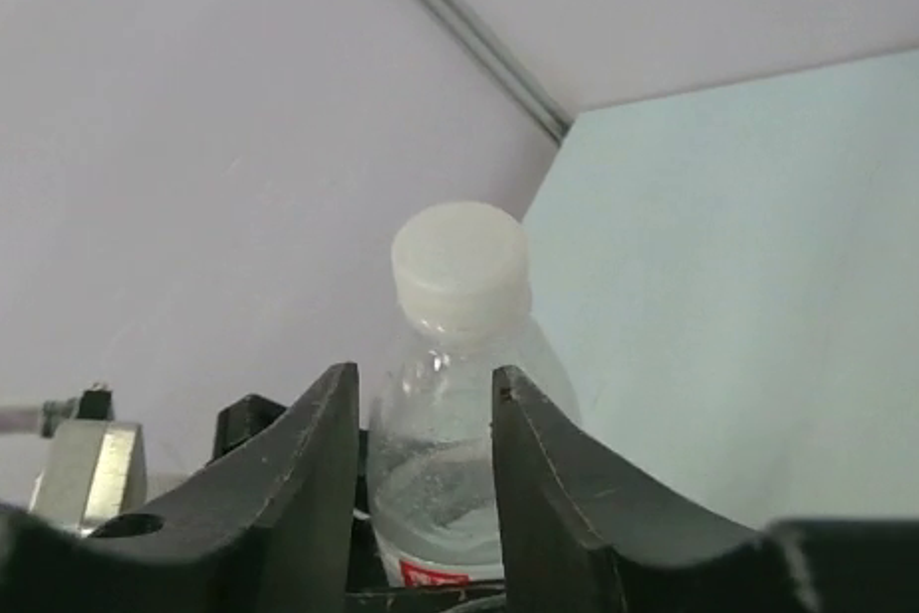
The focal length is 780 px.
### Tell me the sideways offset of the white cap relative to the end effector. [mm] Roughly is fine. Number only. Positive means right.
8

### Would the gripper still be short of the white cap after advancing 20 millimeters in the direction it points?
Yes.

